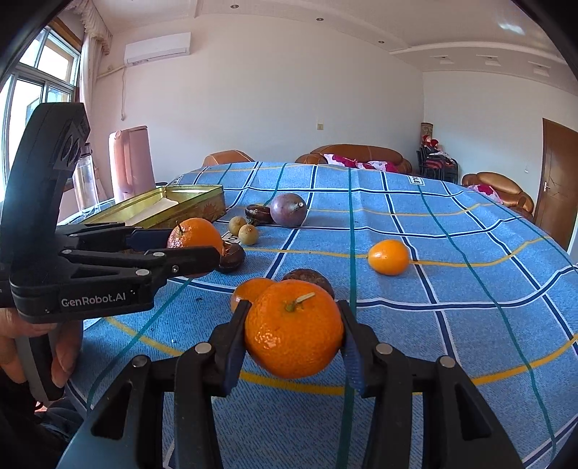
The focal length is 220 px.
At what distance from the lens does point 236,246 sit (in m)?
0.223

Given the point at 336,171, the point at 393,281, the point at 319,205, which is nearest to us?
the point at 393,281

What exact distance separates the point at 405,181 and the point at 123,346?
527 mm

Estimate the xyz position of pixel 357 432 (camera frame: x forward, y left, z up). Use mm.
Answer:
(79, -33, -93)

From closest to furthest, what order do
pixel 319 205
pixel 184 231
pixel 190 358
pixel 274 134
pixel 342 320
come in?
pixel 190 358 → pixel 342 320 → pixel 184 231 → pixel 319 205 → pixel 274 134

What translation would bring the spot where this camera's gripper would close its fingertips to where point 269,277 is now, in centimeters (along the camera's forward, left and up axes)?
(7.9, 2.2, 0.9)

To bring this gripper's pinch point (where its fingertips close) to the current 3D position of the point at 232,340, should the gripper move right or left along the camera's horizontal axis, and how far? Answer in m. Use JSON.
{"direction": "left", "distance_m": 0.024}

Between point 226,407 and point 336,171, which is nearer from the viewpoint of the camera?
point 226,407

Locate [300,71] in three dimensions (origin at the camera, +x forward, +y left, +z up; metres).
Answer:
(2.232, -0.120, 2.329)

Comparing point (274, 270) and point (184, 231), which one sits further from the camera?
point (274, 270)

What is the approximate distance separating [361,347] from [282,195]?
0.260m

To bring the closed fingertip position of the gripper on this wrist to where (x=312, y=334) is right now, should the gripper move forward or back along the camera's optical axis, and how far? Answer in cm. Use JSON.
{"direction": "back", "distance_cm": 4.8}

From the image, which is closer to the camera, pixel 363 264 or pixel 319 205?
pixel 363 264

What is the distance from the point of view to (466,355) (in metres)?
0.108

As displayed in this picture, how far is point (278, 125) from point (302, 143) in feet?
1.370

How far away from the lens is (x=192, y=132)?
6.872ft

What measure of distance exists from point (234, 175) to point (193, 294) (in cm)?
40.2

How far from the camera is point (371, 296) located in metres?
0.177

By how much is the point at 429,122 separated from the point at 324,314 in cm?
488.6

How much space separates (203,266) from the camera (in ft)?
0.460

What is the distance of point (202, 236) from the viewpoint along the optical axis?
15.2cm

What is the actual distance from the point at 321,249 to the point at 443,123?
461.3 centimetres

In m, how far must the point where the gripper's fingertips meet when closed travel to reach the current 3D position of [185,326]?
0.087

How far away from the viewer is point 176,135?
2.030m

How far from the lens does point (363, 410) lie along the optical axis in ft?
0.299

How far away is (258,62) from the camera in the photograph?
6.510 ft

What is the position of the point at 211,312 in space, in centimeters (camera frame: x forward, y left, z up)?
(16.4, 6.4, -5.1)
